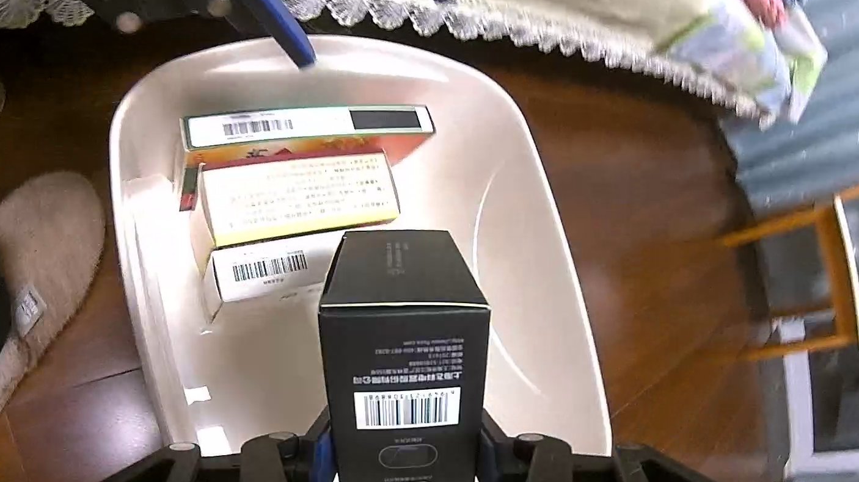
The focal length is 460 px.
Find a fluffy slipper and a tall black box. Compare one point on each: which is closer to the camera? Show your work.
Fluffy slipper: at (37, 282), depth: about 28.0 cm
Tall black box: at (404, 356), depth: about 10.3 cm
Compare the depths: 10.3 < 28.0
Answer: tall black box
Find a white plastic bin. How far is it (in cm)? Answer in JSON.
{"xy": [533, 163], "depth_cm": 25.5}
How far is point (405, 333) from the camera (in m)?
0.101
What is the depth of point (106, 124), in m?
0.373
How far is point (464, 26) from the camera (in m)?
0.461
